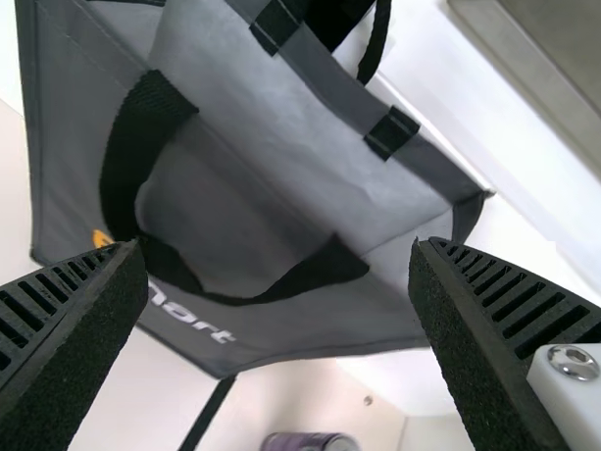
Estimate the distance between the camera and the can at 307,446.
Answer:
The depth is 434 mm.
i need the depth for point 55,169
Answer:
It's about 296 mm away.
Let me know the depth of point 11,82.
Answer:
Maybe 488 mm.
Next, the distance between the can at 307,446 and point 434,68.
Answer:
Approximately 444 mm.
